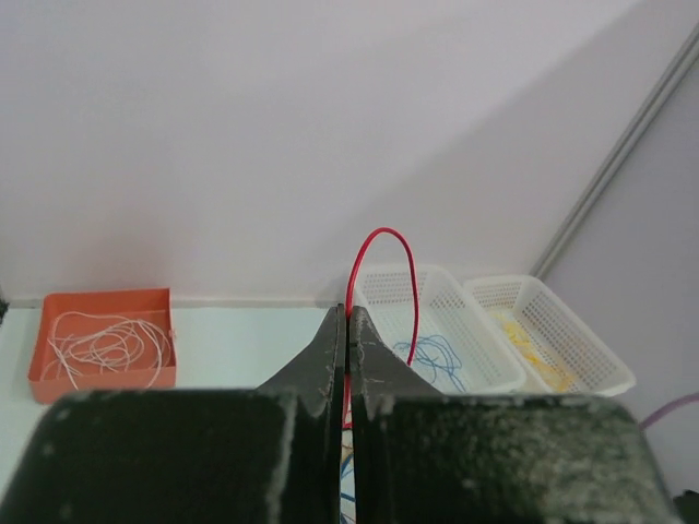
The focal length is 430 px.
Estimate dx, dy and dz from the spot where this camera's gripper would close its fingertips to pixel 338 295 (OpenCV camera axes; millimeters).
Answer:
(-33, 52, 843)

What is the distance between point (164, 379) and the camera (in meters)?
0.685

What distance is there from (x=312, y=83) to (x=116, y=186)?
0.356 m

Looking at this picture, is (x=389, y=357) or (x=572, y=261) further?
(x=572, y=261)

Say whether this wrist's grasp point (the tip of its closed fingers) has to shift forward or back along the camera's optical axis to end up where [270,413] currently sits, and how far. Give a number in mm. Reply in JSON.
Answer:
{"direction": "back", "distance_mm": 116}

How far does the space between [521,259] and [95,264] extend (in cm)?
95.5

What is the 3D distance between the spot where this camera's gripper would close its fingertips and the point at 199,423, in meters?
0.117

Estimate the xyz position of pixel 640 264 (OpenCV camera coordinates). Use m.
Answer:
(0.612, -0.001, 0.900)

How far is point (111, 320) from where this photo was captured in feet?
2.540

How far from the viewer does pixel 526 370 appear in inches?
32.44

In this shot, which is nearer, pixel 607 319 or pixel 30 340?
pixel 30 340

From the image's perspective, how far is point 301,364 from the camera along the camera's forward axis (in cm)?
9.3

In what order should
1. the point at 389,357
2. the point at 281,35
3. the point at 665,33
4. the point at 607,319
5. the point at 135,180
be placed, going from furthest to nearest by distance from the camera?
the point at 607,319
the point at 665,33
the point at 135,180
the point at 281,35
the point at 389,357

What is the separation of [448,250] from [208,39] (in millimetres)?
651

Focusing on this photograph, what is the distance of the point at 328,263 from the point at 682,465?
0.801 meters

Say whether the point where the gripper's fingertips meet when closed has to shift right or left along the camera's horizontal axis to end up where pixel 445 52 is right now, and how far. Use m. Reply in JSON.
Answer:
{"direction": "right", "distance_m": 0.151}

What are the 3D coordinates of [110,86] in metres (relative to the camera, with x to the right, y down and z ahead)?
(-0.338, -0.249, 0.589)

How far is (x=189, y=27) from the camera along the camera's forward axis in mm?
569

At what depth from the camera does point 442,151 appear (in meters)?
0.810

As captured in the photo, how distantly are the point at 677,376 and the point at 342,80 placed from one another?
0.845 m

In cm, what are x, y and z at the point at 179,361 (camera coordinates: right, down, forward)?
(-30.6, 17.1, 75.0)

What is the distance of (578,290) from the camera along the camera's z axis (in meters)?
1.034

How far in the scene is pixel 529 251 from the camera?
1.080m

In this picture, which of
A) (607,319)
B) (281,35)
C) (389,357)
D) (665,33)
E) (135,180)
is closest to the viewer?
(389,357)

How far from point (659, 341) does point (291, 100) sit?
0.855 m

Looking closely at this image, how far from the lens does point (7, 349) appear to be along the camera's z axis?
0.683 meters
